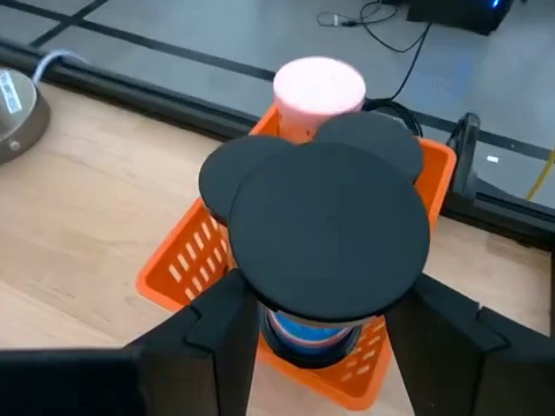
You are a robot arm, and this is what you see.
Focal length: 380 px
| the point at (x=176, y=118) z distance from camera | 11.9 inches |
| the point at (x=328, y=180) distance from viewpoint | 3.3 inches |
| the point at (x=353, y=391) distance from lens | 5.8 inches |
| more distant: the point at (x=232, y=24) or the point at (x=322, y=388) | The point at (x=232, y=24) |
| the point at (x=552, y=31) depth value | 78.1 inches |
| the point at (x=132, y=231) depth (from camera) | 9.9 inches |
